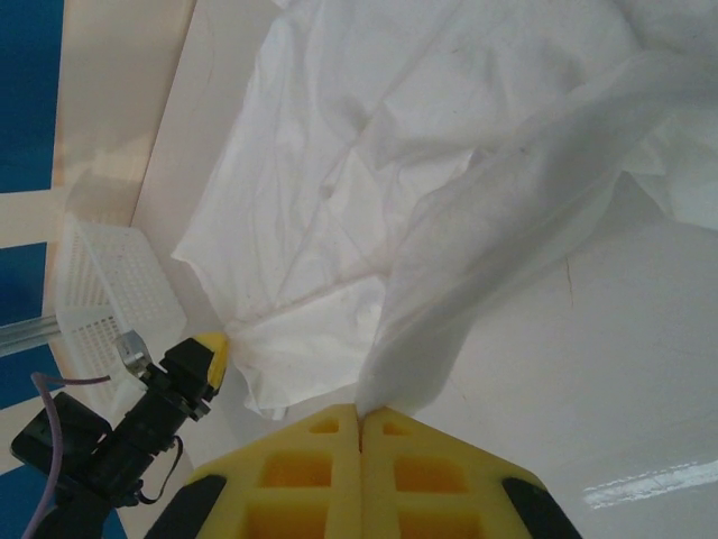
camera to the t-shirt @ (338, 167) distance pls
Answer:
0.398 m
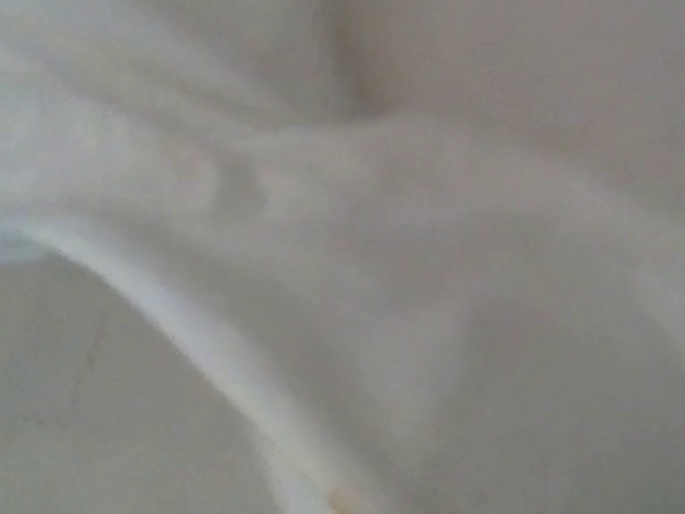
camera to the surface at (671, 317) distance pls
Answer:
0.301 m
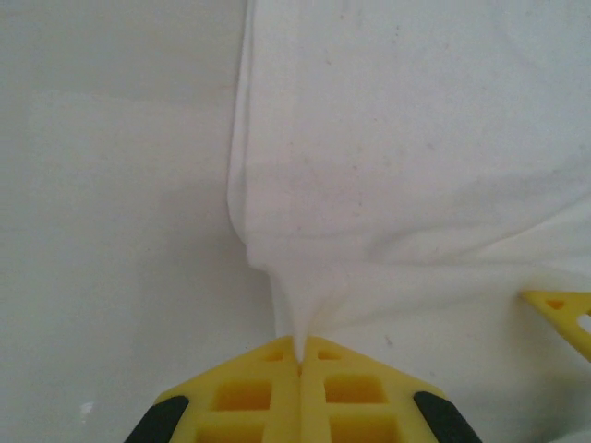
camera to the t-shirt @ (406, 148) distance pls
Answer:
0.173 m
